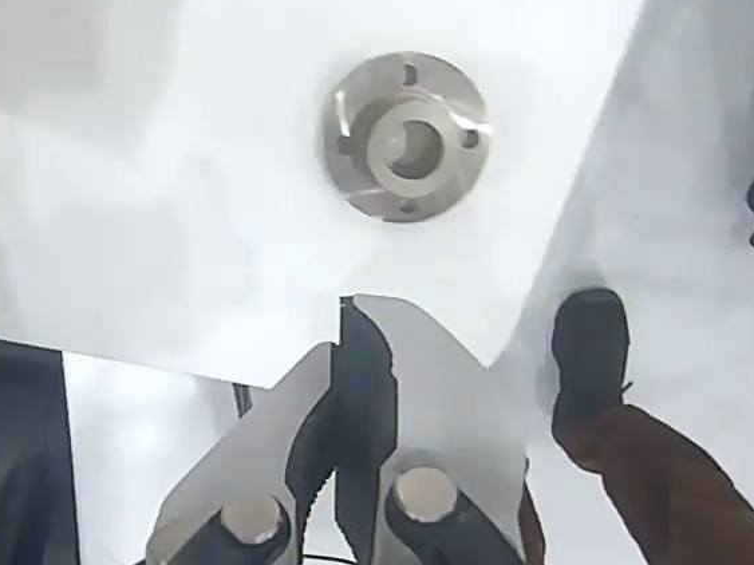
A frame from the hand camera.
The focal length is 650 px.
the round metal flange at (403, 123) breadth - 2.2in
depth reading for the round metal flange at (403, 123) - 8.0in
